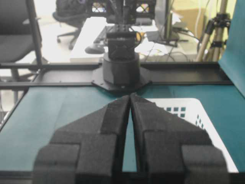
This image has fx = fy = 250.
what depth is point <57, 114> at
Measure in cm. 65.9
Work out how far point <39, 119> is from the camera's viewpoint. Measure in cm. 64.3
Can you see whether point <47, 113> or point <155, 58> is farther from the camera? point <155, 58>
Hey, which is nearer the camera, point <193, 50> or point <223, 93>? point <223, 93>
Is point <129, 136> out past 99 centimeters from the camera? no
